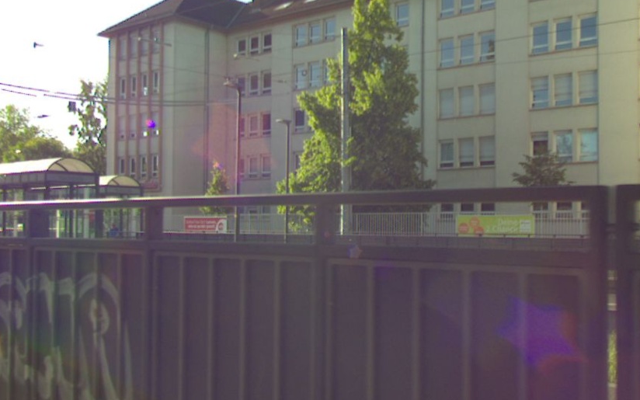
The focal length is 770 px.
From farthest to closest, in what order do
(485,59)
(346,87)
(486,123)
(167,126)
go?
(167,126) > (485,59) > (486,123) > (346,87)

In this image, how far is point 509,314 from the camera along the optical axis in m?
11.5

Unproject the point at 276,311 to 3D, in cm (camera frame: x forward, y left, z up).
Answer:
(1265, 71, -177)

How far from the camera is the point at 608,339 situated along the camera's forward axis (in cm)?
942

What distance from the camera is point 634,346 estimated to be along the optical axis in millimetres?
9152

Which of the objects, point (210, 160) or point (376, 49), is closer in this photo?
point (376, 49)

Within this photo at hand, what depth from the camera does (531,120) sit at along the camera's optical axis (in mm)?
47294

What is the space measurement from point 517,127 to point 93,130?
132ft

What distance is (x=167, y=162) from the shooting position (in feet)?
196

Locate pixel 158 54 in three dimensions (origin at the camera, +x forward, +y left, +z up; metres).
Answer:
(60.80, 12.84, 11.18)

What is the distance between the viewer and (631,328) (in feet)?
34.2

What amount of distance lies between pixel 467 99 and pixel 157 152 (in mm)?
24585

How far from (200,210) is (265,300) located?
49499 millimetres

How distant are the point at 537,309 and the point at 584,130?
3665cm

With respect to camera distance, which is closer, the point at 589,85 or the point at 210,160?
the point at 589,85

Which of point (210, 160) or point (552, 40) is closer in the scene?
point (552, 40)

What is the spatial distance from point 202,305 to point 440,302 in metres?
4.14

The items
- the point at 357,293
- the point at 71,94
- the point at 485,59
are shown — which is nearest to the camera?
the point at 357,293

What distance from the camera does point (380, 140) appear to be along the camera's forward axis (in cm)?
4319

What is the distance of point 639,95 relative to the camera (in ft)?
143

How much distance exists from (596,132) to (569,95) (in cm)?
269

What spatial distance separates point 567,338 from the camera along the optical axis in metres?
9.73

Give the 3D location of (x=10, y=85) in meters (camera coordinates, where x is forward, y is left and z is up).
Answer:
(26.69, 10.85, 3.92)
